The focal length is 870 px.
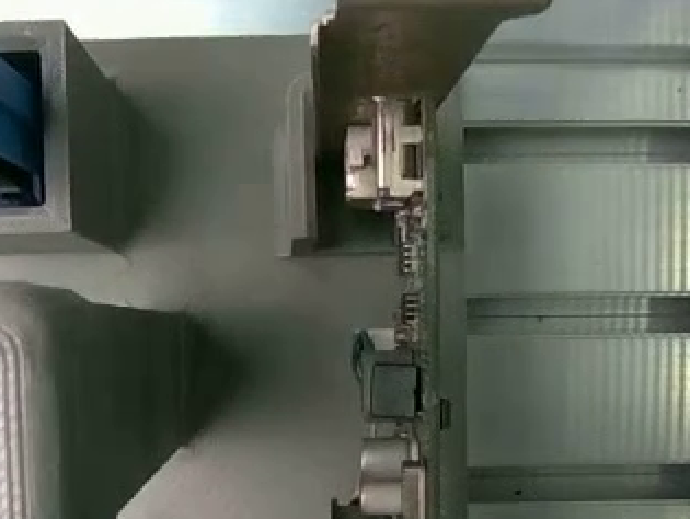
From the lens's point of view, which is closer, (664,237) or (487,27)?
(487,27)

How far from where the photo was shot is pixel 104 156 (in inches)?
6.97

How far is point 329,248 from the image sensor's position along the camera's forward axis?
7.64 inches

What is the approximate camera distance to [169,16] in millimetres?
203

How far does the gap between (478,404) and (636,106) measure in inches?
3.03

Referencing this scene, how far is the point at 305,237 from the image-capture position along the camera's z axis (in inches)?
6.31

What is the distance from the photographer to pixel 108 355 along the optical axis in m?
0.07

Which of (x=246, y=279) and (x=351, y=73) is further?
(x=246, y=279)

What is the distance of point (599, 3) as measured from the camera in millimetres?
206

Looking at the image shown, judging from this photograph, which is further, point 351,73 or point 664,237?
point 664,237

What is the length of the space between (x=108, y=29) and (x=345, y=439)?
108 millimetres

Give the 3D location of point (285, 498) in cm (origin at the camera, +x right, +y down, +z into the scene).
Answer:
(-1.4, 5.5, 19.2)

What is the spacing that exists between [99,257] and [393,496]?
0.10 meters

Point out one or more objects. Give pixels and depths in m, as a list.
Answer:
- gpu [388, 423]: 0.129 m

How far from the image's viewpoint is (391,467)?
124 mm

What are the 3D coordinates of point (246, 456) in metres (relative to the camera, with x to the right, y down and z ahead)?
(-0.023, 0.045, 0.192)

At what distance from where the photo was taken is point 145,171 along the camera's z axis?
0.20m

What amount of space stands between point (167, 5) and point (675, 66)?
0.383 ft
